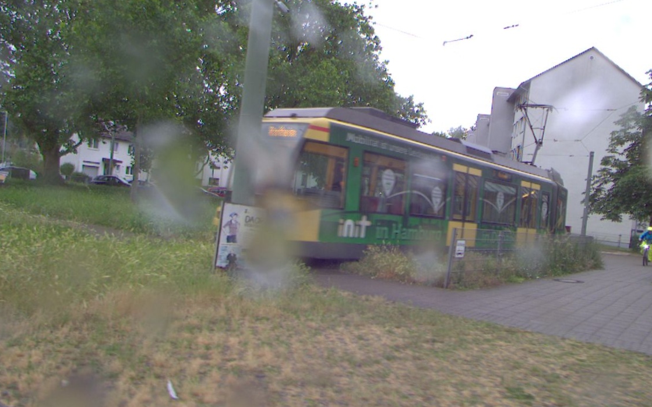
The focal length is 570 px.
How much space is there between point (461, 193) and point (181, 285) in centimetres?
1035

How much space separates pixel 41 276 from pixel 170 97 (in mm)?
19177

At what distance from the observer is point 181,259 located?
8.62 metres

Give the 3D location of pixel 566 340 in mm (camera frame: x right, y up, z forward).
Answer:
(2962, -1635, 6774)

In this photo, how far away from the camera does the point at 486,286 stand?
1139cm

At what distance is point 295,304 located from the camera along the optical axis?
711 centimetres

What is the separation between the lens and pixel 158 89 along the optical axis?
25347 millimetres

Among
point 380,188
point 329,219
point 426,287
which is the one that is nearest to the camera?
point 426,287

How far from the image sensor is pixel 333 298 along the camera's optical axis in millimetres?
7848

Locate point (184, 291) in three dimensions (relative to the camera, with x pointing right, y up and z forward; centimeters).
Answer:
(-165, -100, 700)

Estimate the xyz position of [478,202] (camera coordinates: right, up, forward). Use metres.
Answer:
(4.30, 0.02, 15.83)

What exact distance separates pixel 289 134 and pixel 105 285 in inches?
227

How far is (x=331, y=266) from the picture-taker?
12107mm

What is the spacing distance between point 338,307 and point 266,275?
1535 mm

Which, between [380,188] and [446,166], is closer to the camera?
[380,188]

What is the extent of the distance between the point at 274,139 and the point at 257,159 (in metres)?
3.63

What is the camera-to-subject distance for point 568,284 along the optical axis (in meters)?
12.9

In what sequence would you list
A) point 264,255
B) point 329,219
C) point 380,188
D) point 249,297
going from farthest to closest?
1. point 380,188
2. point 329,219
3. point 264,255
4. point 249,297

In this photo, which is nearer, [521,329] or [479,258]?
[521,329]

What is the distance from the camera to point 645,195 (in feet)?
115

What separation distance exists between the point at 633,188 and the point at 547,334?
3502 cm

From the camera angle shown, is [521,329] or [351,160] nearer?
[521,329]

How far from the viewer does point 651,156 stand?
3745cm
